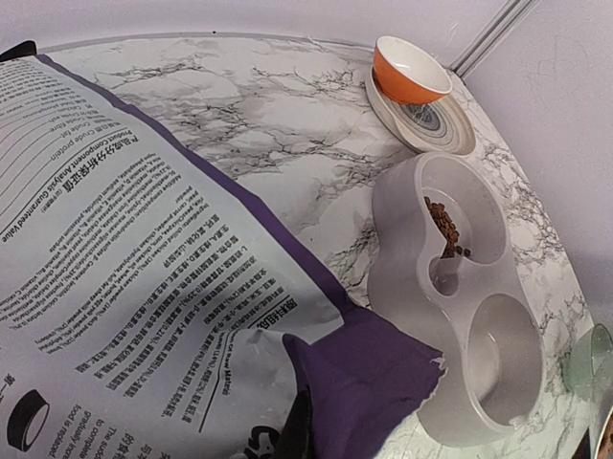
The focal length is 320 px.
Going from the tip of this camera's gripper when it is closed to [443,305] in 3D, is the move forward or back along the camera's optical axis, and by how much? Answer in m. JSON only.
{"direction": "forward", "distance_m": 0.136}

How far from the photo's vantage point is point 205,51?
0.33 meters

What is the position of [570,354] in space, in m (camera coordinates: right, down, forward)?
(0.357, 0.164, 0.329)

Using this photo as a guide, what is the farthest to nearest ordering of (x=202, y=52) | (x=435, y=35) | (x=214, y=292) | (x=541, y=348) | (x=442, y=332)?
1. (x=435, y=35)
2. (x=202, y=52)
3. (x=541, y=348)
4. (x=442, y=332)
5. (x=214, y=292)

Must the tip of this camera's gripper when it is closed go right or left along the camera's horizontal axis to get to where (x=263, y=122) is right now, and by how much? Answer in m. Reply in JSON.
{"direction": "left", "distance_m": 0.050}

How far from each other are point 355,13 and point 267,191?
363 millimetres

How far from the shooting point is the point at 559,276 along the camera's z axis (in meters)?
0.42

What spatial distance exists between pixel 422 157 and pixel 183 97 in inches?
9.64

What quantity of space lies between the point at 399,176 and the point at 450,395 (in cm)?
19.9

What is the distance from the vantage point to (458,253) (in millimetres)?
320

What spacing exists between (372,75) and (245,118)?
0.613 ft

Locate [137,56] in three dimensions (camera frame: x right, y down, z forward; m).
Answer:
(-0.195, -0.200, 0.286)

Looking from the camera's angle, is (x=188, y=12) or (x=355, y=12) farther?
(x=355, y=12)

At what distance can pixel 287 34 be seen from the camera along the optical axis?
42.9cm

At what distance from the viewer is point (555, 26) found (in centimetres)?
41.9

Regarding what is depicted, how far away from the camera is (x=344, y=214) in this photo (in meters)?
0.30

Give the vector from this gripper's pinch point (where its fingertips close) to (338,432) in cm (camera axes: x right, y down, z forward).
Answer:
(0.5, -0.6, -2.6)

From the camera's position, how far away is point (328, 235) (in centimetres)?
27.9

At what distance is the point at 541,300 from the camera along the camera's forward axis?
1.224 feet

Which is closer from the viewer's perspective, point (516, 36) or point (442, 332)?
point (442, 332)

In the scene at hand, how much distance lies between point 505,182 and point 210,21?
50.6 cm

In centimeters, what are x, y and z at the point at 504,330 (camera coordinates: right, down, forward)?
(20.1, 9.9, 28.9)

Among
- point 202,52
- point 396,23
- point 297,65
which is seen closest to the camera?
point 202,52

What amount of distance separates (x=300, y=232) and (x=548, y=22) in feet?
2.17

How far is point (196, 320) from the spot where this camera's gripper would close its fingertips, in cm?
5.2

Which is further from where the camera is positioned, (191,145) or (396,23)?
(396,23)

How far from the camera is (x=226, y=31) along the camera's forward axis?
0.38m
